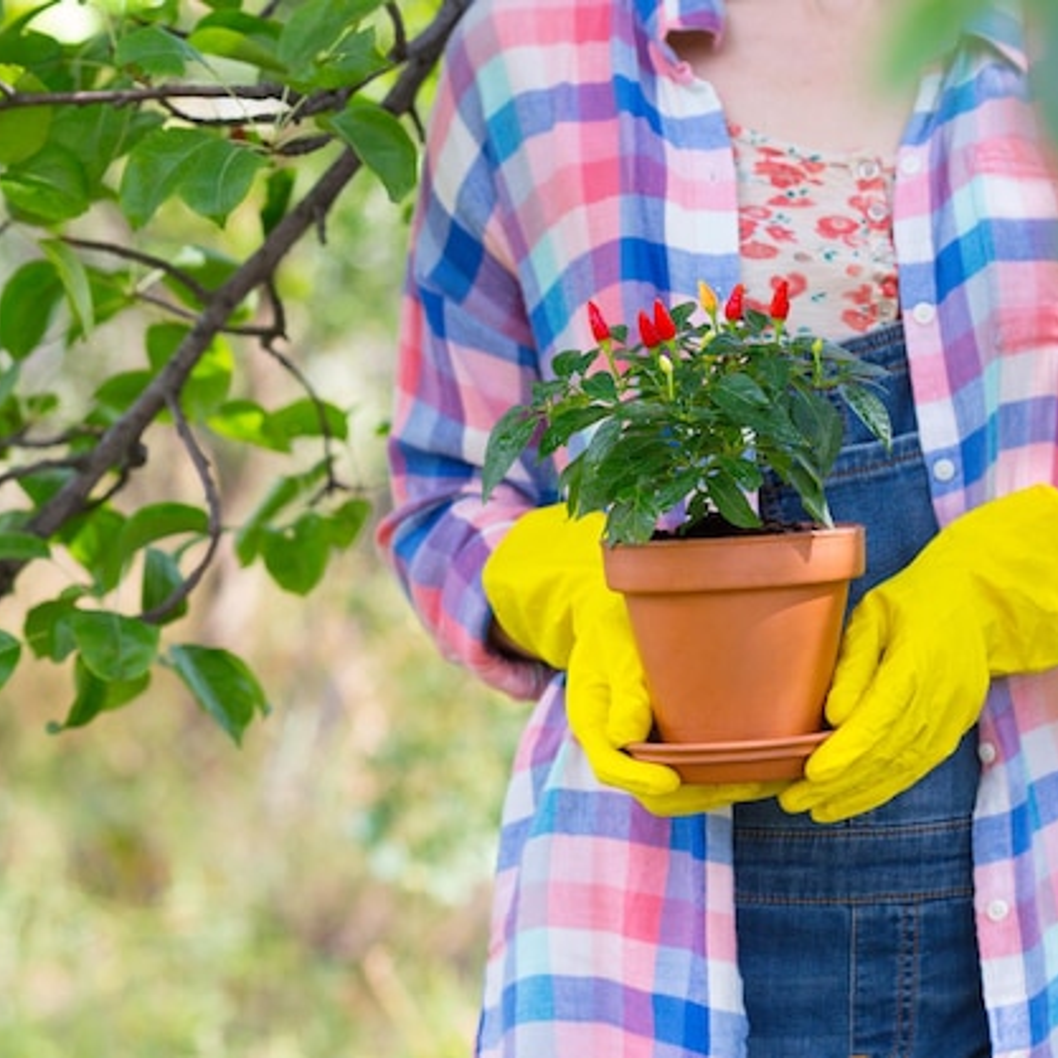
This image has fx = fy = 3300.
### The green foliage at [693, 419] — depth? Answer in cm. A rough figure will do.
Approximately 171 centimetres.

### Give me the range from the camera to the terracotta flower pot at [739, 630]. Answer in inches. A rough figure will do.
Maybe 68 inches.

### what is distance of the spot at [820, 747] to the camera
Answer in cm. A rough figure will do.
Roughly 176 centimetres.

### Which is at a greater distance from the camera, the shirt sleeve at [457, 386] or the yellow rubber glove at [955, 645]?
The shirt sleeve is further away.

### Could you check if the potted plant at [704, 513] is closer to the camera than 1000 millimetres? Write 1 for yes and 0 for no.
0

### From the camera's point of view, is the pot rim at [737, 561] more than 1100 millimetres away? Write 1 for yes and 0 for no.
1

